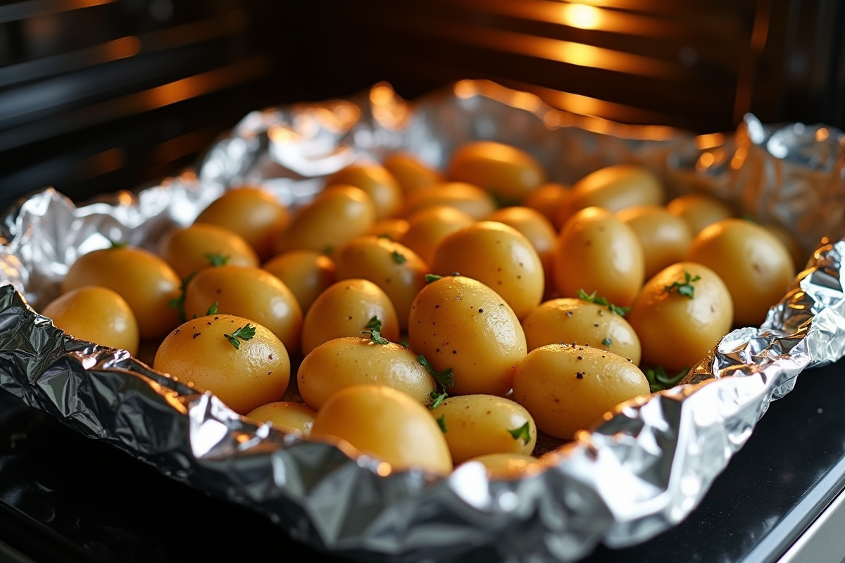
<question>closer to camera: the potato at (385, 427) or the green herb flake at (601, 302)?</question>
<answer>the potato</answer>
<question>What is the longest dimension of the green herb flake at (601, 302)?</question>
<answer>24 millimetres</answer>
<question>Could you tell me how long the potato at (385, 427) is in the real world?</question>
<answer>50 millimetres</answer>
